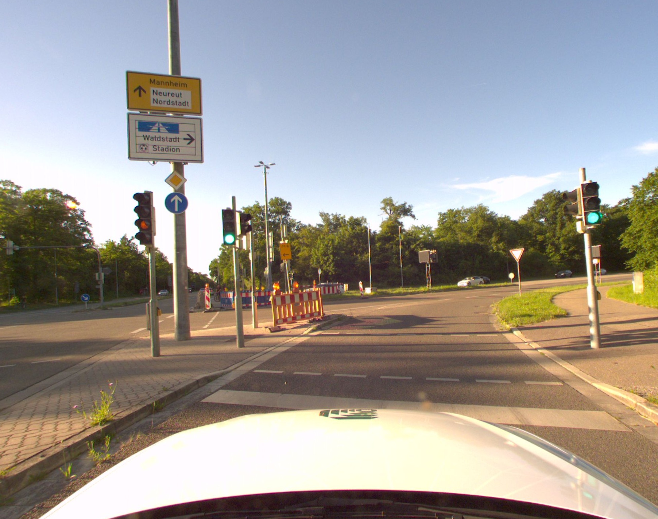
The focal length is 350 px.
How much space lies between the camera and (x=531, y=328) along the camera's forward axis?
911 centimetres

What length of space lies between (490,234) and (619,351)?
74.0m

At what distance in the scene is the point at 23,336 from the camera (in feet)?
42.2

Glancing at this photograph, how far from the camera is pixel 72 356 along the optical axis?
27.0 feet

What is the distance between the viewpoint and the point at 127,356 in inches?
307

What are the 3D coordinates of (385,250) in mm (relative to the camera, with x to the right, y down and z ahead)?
(11071, -1653, 68049)

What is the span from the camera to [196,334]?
10.5 m

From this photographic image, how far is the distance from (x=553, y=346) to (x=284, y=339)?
236 inches

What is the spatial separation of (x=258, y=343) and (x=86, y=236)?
83.4 meters

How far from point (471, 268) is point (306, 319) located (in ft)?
204

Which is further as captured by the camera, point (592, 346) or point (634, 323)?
point (634, 323)

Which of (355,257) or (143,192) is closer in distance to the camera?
(143,192)

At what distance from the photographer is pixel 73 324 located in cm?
1662

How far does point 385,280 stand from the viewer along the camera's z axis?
59402mm

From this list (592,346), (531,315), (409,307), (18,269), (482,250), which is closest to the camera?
(592,346)

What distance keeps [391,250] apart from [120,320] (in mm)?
50485

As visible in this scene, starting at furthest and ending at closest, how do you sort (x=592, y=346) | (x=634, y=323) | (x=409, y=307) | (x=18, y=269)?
(x=18, y=269)
(x=409, y=307)
(x=634, y=323)
(x=592, y=346)

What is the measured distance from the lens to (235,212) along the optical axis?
8489 mm

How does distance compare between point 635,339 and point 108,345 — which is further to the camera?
point 108,345

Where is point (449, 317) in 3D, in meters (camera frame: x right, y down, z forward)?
(4.43, 2.08, 12.57)

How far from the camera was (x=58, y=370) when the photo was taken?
22.1ft

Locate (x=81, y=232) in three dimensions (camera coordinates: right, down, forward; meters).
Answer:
(-42.13, -4.51, 62.61)

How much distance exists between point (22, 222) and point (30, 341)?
61559 mm
